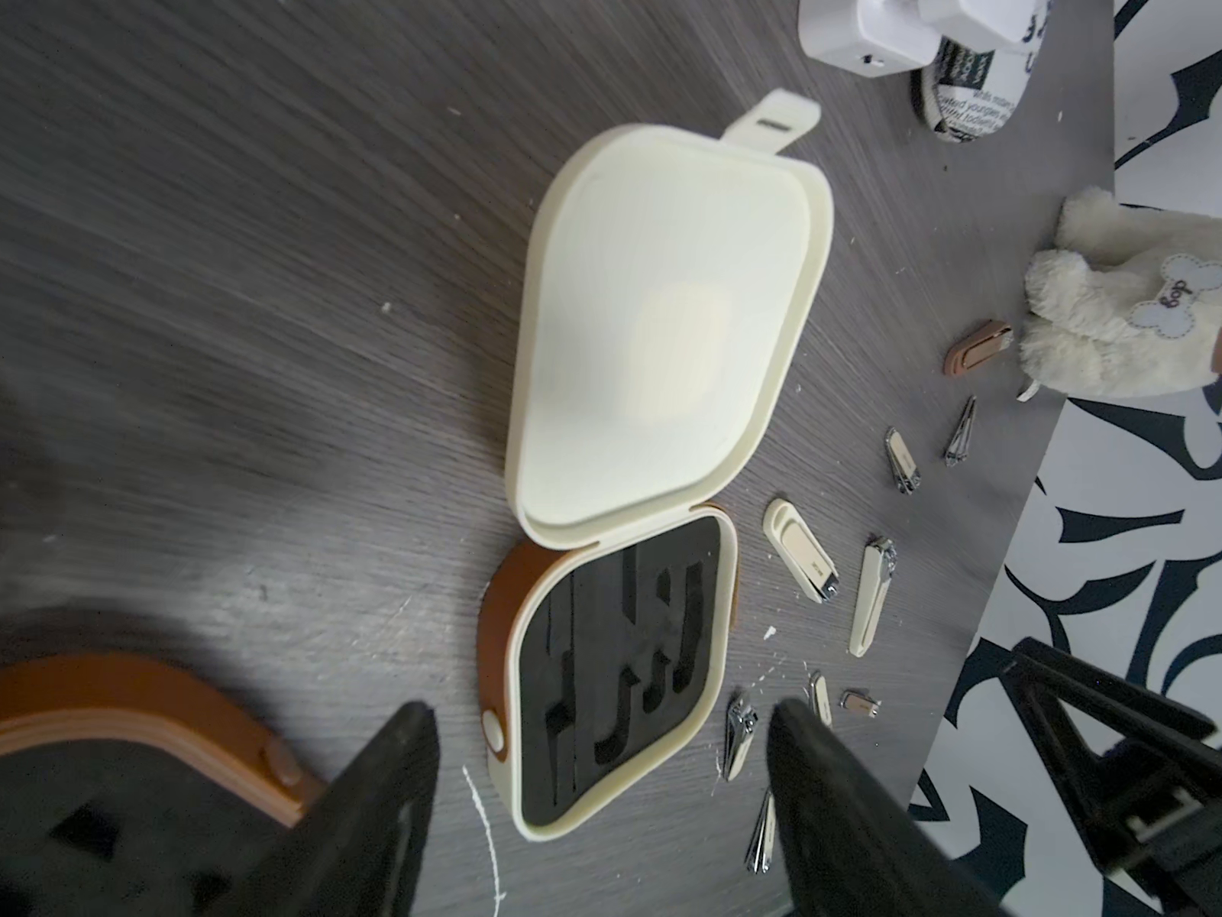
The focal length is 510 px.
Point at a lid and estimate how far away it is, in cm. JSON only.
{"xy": [683, 227], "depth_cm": 12.6}
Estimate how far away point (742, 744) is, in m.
0.288
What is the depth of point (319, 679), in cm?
13.4
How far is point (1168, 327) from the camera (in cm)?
36.4
